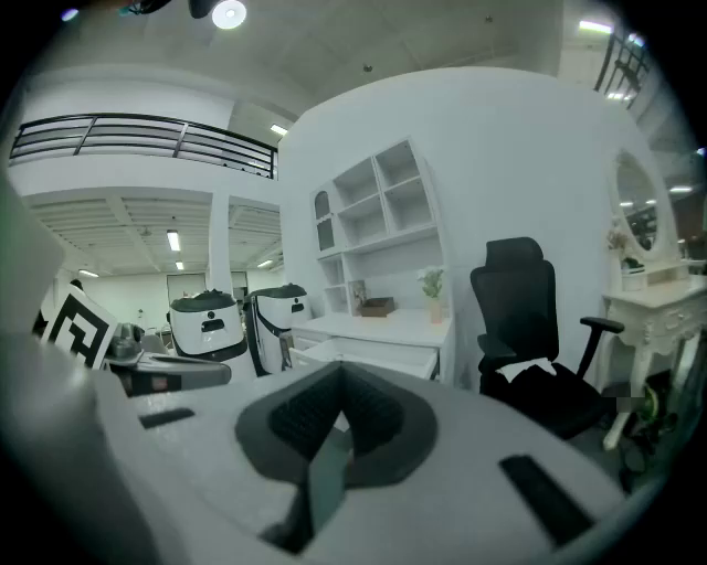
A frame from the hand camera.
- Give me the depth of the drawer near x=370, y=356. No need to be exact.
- Approximately 0.8m
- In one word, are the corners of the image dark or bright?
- Dark
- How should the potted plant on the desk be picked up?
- Gently, by its pot
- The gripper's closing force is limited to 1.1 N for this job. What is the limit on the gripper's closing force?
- 1.1 N
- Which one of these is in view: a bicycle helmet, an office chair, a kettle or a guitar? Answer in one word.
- Chair
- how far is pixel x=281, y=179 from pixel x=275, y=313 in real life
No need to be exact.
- Approximately 2.1m
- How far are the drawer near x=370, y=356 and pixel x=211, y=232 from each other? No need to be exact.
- Approximately 2.1m
